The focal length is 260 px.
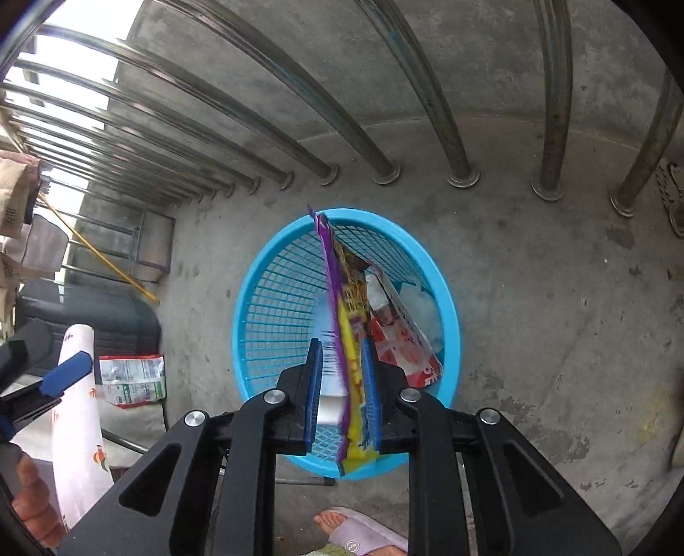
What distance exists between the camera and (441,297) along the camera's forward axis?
167 mm

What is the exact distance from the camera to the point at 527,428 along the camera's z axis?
0.259 metres

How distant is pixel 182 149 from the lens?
1.681ft

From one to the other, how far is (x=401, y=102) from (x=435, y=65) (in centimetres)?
12.3

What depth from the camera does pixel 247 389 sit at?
0.274 meters

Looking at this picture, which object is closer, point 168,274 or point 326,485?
point 326,485

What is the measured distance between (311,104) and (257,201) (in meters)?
0.450

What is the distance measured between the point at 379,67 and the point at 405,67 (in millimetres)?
196

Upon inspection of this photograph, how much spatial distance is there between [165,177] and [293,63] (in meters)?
0.792

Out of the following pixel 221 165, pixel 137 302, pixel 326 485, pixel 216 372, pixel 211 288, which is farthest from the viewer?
pixel 137 302

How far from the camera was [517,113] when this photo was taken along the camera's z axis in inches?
12.11

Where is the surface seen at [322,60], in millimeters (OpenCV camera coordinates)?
(-30, -383, 333)

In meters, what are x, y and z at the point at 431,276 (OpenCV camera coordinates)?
(0.063, -0.004, 0.174)

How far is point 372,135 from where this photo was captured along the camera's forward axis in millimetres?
498

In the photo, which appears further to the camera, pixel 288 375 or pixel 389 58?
pixel 389 58

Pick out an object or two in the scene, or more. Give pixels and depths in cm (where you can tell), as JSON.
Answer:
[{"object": "purple snack wrapper", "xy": [347, 342]}, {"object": "blue basket", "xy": [257, 274], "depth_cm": 29.1}]

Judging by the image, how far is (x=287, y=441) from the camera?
2.46 inches

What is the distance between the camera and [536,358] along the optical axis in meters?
0.277
